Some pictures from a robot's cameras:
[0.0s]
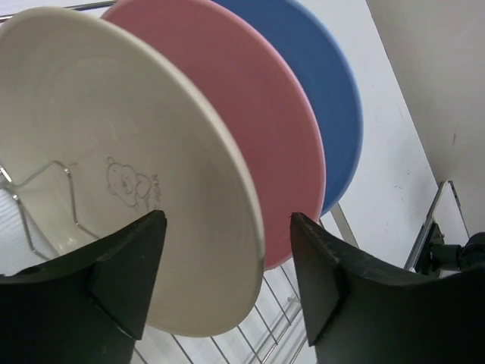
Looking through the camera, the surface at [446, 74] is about 31 inches away.
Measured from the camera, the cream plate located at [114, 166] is 7 inches away.
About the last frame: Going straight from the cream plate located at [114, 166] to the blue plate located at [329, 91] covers 6 inches.
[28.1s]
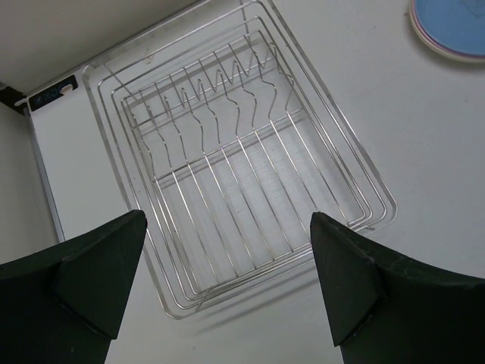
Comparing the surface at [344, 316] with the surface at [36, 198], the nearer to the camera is the surface at [344, 316].
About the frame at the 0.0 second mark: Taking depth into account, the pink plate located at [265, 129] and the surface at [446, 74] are 33 inches apart.
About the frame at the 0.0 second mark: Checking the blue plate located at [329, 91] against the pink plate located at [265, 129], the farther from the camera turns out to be the blue plate.
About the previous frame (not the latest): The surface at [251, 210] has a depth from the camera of 5 inches.
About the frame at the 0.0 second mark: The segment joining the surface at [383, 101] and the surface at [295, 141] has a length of 25 inches.
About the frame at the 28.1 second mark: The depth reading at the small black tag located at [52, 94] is 23 inches.
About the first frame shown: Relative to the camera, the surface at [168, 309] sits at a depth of 8 inches.
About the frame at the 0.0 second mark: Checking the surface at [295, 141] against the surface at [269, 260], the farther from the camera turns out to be the surface at [269, 260].
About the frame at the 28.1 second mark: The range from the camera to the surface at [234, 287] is 18 inches.
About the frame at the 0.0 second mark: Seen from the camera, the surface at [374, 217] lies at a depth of 23 inches.
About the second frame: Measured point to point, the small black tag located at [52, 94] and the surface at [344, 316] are 27 inches apart.
